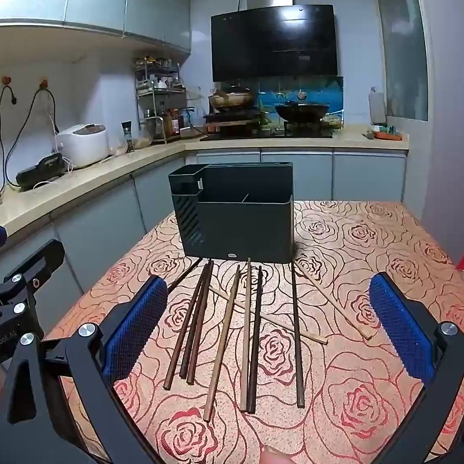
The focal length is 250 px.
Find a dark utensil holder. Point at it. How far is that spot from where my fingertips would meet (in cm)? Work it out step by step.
Where the fingertips would meet: at (270, 277), depth ≈ 12.9 cm
Dark utensil holder: at (233, 210), depth ≈ 40.7 cm
Forward = object depth - fingertip depth = 40.7 - 12.9 = 27.8 cm
Right of the fingertips ≈ -5.8 cm
Down from the fingertips ≈ -3.3 cm
Distance = √(forward² + right² + down²) = √(27.8² + (-5.8)² + (-3.3)²) = 28.6 cm
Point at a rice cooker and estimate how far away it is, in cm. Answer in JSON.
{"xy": [83, 145], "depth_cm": 93.1}
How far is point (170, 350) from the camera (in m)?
0.258
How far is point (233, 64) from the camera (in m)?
1.496
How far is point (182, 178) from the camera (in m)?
0.403
